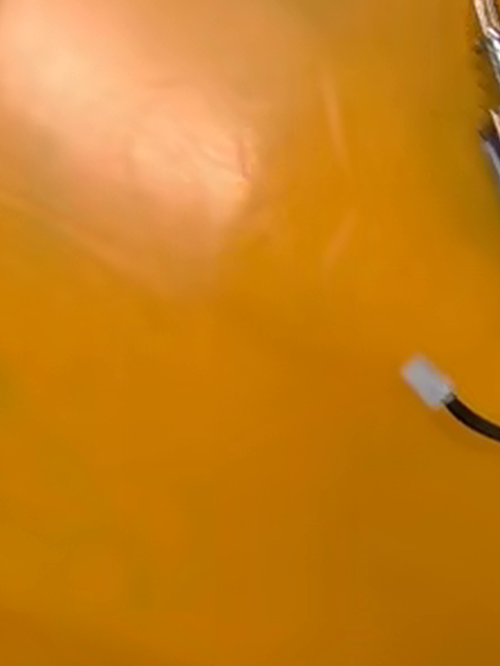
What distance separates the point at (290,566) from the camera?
The depth is 19.4cm.
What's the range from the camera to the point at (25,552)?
About 19.6cm from the camera.
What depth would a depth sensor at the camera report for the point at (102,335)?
I'd say 19.2cm.
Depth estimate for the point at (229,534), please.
About 19.4cm.
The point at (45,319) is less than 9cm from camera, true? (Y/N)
N.
